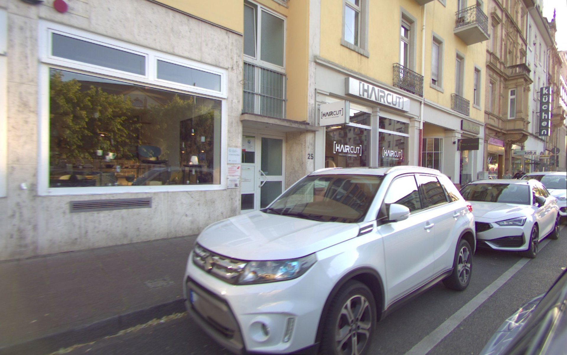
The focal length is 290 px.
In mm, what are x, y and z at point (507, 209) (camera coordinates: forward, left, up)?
(5572, -4326, -639)

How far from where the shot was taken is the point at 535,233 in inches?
215

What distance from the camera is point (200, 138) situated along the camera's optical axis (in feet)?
25.5

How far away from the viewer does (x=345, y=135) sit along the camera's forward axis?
17.0 metres

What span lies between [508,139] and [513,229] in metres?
20.8

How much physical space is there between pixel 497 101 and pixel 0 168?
2511 centimetres

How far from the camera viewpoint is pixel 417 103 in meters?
12.3

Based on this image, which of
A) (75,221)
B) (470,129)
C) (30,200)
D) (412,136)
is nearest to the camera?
(30,200)

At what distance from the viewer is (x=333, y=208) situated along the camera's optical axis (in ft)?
14.4

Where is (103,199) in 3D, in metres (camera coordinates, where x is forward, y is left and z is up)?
(5.01, 3.01, -0.41)

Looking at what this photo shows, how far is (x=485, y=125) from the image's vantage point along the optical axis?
1844 centimetres

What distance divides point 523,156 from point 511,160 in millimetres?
4419

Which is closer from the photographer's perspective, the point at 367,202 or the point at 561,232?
the point at 367,202

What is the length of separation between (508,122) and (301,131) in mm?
20985

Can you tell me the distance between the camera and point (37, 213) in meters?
4.46

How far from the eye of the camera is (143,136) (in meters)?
11.7

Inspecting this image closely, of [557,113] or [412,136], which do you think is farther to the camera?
[557,113]

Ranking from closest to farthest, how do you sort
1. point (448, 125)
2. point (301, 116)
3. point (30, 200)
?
point (30, 200) → point (301, 116) → point (448, 125)

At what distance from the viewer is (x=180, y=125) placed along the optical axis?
28.9 ft

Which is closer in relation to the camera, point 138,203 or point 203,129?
point 138,203

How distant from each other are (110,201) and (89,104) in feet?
31.8

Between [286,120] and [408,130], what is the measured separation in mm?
7584

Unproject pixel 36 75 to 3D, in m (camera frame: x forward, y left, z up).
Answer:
(4.41, 3.66, 1.42)
